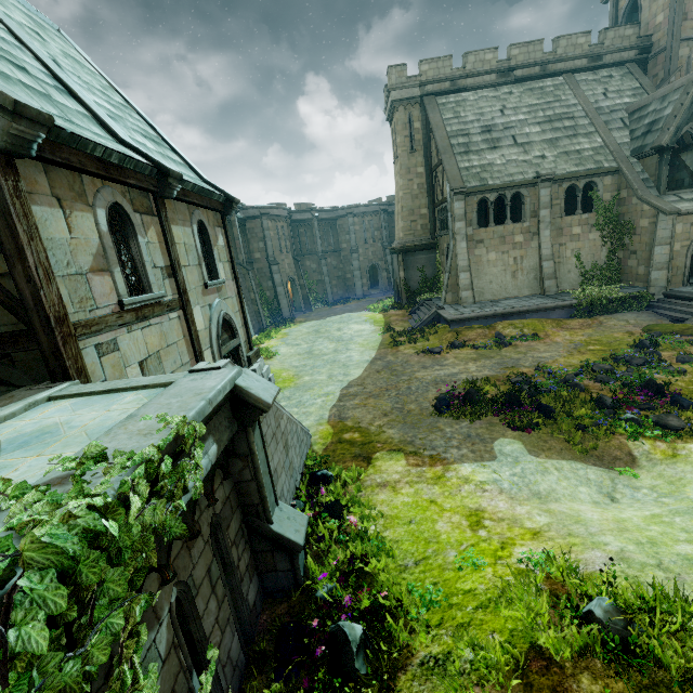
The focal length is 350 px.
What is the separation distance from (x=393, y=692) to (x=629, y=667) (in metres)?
2.49

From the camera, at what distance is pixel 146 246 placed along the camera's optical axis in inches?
311

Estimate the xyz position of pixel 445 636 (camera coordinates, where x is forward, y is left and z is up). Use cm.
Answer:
(441, -126, -369)

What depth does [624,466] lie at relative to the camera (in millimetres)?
7855

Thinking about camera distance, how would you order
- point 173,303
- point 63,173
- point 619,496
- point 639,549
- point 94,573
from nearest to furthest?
point 94,573 < point 639,549 < point 63,173 < point 619,496 < point 173,303

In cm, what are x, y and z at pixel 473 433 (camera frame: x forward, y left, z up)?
(945, -347, -238)

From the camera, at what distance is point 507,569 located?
5.02m

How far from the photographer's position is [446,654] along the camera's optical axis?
13.0 ft

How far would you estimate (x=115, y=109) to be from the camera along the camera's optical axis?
9633 mm

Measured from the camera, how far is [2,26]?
723 centimetres

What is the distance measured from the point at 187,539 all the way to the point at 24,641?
2.50 m

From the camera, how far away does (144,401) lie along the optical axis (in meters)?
4.36

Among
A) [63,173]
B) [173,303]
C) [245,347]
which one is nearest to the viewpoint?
[63,173]

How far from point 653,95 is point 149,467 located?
29.2m

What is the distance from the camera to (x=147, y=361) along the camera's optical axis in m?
7.42

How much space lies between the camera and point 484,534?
19.5ft

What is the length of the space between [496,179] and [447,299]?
7.40 m

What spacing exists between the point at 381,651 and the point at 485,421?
6.82m

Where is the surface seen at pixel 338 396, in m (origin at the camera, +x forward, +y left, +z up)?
(13.17, 0.31, -1.91)

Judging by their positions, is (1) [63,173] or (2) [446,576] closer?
(2) [446,576]

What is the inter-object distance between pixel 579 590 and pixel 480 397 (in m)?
6.50

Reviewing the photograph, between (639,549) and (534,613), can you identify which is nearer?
(534,613)

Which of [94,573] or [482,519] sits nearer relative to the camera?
[94,573]
